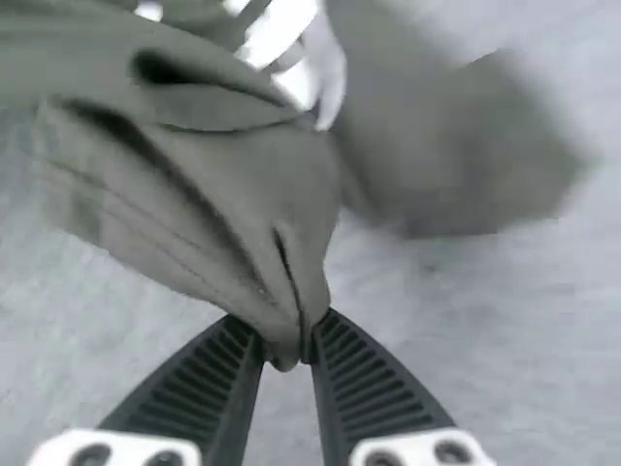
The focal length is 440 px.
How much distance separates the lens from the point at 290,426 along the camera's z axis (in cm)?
27.3

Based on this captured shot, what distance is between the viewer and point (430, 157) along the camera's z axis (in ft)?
0.843

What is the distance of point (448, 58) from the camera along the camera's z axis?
265 millimetres

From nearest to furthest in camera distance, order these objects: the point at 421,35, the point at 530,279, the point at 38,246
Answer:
the point at 38,246 → the point at 421,35 → the point at 530,279

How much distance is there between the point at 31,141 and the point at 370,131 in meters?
0.178

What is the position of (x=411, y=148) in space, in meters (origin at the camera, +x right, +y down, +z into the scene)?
(0.053, -0.049, 0.254)

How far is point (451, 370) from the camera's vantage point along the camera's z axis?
295 millimetres

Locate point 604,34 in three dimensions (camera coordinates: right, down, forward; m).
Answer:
(0.187, -0.131, 0.287)

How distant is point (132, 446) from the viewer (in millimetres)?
70

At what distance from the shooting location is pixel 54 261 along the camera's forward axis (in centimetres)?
23.4

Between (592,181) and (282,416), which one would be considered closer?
(282,416)

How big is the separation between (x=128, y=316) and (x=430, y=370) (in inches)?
7.54

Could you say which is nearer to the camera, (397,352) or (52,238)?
(52,238)

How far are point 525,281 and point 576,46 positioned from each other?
0.516ft

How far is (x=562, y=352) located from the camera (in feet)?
1.033

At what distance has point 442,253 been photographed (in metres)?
0.285

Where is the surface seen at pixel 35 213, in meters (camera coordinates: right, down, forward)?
(-0.149, -0.011, 0.230)

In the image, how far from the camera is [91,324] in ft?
0.793

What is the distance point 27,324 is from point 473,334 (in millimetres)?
269

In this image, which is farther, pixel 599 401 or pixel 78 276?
pixel 599 401

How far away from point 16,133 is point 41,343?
11.1cm

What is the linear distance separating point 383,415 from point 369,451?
0.040 feet

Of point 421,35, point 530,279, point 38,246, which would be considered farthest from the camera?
point 530,279
